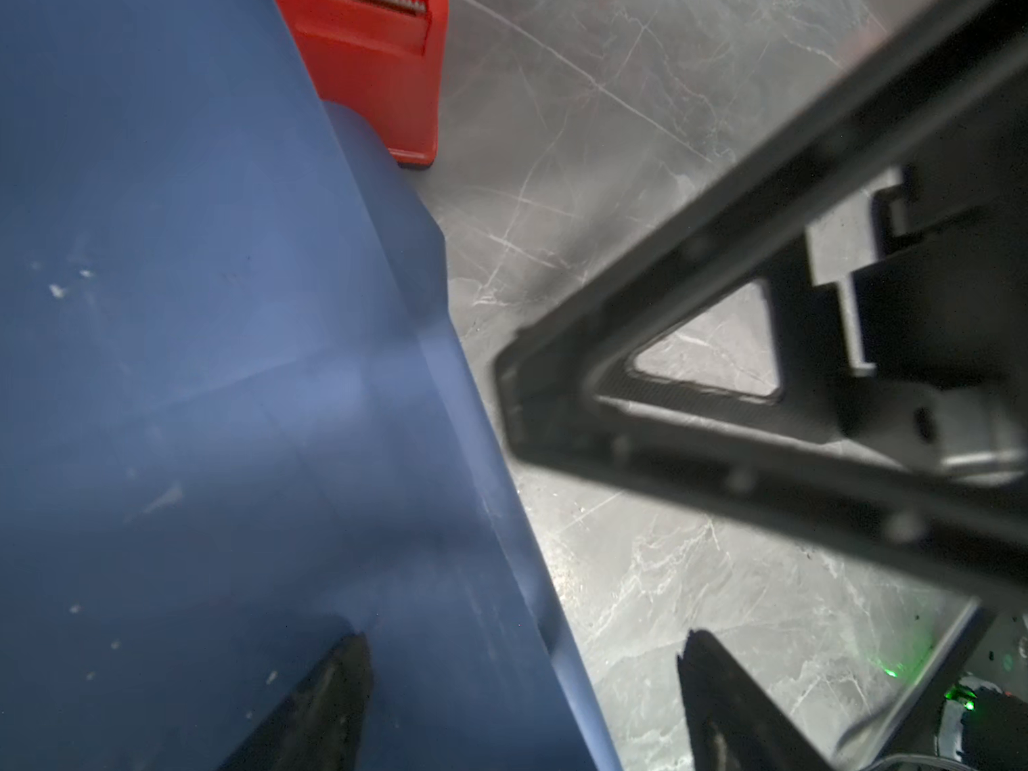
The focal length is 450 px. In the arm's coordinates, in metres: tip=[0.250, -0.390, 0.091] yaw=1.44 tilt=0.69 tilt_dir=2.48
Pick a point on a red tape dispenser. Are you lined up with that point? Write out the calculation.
Red tape dispenser: pixel (368, 34)
Spot straight below the gripper: (436, 564)
Error right in the picture ≈ -0.033 m
Error up in the picture ≈ 0.147 m
Picture right, in the arm's axes = (cos(yaw), sin(yaw)) = (cos(1.44), sin(1.44)) = (0.130, 0.991)
Picture up, in the arm's axes = (-sin(yaw), cos(yaw)) = (-0.991, 0.130)
Move = error right · picture right + error up · picture up = -0.033 · (0.130, 0.991) + 0.147 · (-0.991, 0.130) = (-0.150, -0.014) m
New position = tip + move = (0.250, -0.390) + (-0.150, -0.014) = (0.100, -0.404) m
Distance to move = √((-0.150)² + (-0.014)²) = 0.151 m
Lined up (within 0.02 m)? 0.151 ≥ 0.02, so no
